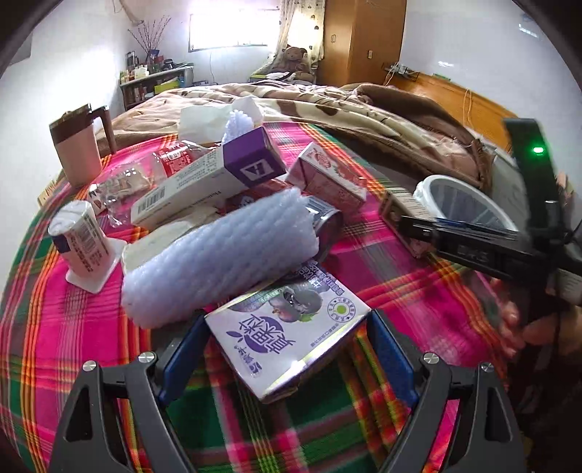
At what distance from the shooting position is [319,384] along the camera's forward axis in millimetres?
113

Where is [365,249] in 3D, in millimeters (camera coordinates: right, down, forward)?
(69, -2, 191)

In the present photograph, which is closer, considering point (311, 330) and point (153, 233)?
point (311, 330)

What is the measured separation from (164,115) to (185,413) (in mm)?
870

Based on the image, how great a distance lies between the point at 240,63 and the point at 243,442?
110.75 inches

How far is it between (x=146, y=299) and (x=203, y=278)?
0.034 meters

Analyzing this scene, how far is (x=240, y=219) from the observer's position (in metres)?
0.108

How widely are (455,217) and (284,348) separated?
461 millimetres

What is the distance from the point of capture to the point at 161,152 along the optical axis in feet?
0.585

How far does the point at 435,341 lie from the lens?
0.130 m

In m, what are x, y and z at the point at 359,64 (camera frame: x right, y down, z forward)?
(0.640, -1.668, 1.407)

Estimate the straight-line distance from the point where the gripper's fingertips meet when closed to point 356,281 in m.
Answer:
0.064

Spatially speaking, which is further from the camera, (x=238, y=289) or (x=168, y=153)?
(x=168, y=153)

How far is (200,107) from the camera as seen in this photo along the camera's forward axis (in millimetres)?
285

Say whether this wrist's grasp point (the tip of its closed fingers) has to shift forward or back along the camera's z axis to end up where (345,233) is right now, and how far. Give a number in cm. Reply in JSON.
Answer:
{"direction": "forward", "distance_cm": 7.2}

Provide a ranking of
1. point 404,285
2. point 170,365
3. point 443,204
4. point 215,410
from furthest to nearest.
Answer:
point 443,204 → point 404,285 → point 215,410 → point 170,365

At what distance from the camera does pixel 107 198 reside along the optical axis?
19.3cm

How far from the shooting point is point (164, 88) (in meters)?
1.481

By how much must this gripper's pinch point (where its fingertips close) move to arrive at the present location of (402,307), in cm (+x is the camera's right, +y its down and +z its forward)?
(8.7, 0.7, 2.0)

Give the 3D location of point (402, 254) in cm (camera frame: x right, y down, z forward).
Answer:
(10.6, 0.3, 19.0)

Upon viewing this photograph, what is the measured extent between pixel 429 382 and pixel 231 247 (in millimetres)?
101

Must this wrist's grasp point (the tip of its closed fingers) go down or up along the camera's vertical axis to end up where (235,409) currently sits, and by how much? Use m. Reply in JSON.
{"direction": "down", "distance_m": 0.053}

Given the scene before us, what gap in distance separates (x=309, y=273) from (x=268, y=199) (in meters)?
0.045

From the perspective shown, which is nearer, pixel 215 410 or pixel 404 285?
pixel 215 410

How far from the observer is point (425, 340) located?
5.13 inches

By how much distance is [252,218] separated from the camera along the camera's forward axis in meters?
0.108

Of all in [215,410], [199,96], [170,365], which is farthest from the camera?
[199,96]
